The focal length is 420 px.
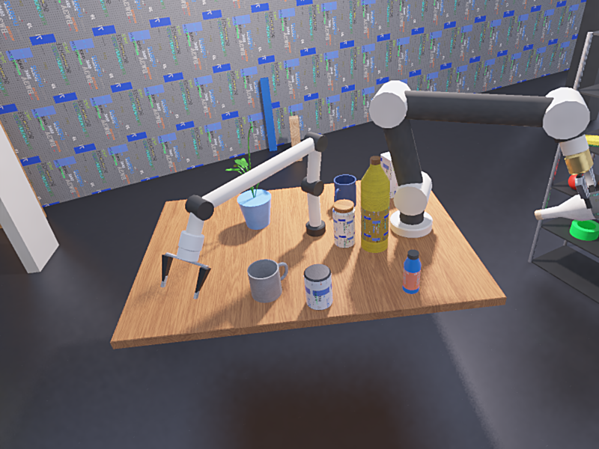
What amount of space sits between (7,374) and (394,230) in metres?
1.775

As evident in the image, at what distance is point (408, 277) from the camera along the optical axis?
1.163 metres

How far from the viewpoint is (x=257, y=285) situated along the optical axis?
1178 mm

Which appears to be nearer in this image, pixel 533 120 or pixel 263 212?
pixel 533 120

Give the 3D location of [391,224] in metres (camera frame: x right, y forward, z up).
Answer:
(0.314, 1.450, 0.001)

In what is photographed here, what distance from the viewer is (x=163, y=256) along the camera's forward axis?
1.132 metres

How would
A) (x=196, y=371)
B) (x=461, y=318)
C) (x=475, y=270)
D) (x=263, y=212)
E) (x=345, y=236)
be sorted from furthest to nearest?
(x=461, y=318) > (x=196, y=371) > (x=263, y=212) > (x=345, y=236) > (x=475, y=270)

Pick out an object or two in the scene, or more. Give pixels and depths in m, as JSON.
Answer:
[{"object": "bottle", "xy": [412, 272], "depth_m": 1.149}, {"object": "can", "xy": [318, 286], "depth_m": 1.117}, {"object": "mug", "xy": [268, 285], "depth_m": 1.179}, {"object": "jar", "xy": [344, 223], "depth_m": 1.338}]

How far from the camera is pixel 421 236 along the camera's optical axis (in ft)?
4.613

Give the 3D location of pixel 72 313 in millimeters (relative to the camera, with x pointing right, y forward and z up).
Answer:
(-1155, 2155, -451)

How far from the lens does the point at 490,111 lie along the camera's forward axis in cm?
117.2

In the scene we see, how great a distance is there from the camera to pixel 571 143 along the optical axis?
1156 mm

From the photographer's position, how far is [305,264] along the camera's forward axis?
1343 mm

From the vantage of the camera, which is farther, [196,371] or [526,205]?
[526,205]

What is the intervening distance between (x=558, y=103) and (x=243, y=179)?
2.810 feet

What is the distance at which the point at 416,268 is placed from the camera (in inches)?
44.96

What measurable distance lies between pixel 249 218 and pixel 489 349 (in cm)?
112.7

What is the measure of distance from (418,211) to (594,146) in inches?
38.31
